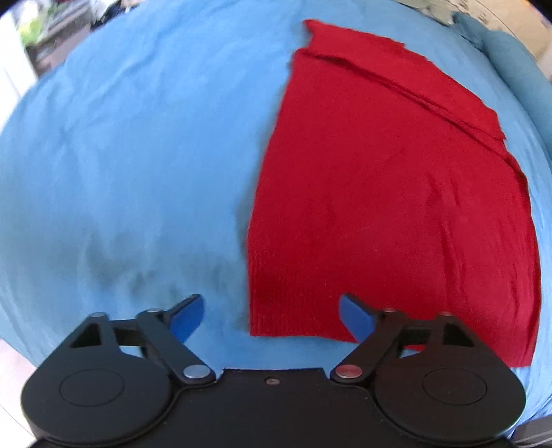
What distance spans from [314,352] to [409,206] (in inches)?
5.68

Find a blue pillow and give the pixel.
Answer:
(517, 69)

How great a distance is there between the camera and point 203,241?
0.164 m

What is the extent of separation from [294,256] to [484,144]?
1.131 ft

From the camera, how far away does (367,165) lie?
8.24 inches

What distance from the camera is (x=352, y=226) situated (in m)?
0.186

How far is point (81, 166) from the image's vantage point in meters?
0.159

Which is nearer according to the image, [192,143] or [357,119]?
[192,143]

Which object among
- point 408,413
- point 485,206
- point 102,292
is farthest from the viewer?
point 485,206

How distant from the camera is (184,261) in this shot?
158 millimetres

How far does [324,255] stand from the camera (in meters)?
0.174

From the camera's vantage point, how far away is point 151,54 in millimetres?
216

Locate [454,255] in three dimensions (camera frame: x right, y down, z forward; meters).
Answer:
(0.160, 0.014, 0.191)

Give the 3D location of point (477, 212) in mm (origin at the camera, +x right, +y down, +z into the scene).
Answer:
(217, -31, 214)

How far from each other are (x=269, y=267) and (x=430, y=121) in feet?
0.903

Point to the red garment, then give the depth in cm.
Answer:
(379, 206), 19.6 cm

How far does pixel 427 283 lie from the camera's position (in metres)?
0.180

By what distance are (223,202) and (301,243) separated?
61 millimetres

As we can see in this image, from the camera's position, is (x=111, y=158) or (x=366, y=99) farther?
(x=366, y=99)
